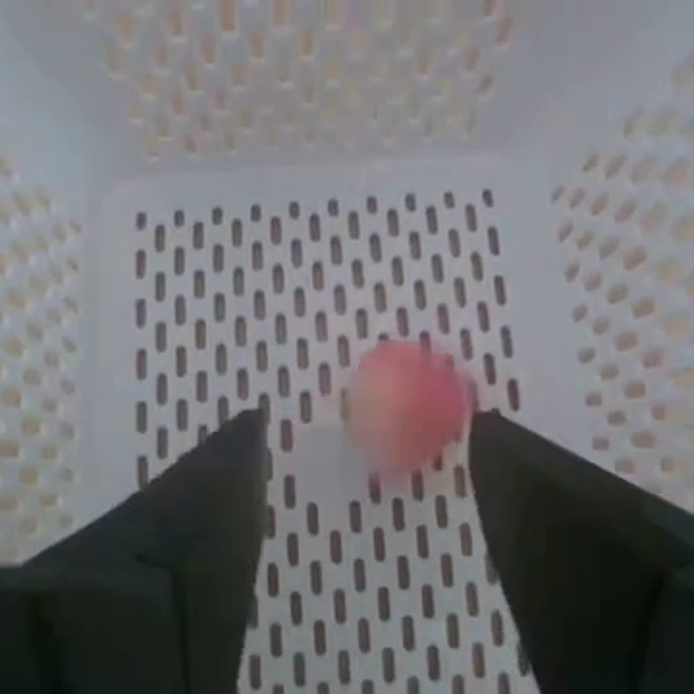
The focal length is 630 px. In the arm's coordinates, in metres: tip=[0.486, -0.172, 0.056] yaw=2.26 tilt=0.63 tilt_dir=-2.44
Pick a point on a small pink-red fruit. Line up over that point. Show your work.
Small pink-red fruit: at (409, 407)
Going straight down, the gripper lands at: (337, 474)
Gap right in the picture ≈ 0.018 m
Gap up in the picture ≈ 0.016 m
Picture right, in the arm's axes = (cos(yaw), sin(yaw)) = (cos(2.26), sin(2.26)) = (-0.636, 0.772)
Picture up, in the arm's axes = (-sin(yaw), cos(yaw)) = (-0.772, -0.636)
Move = gap right × picture right + gap up × picture up = 0.018 × (-0.636, 0.772) + 0.016 × (-0.772, -0.636) = (-0.024, 0.004) m
Target = tip + move = (0.486, -0.172) + (-0.024, 0.004) = (0.462, -0.168) m
Distance to move = √((-0.024)² + 0.004²) = 0.024 m
Lined up before moving (within 0.02 m)? 0.024 ≥ 0.02, so no
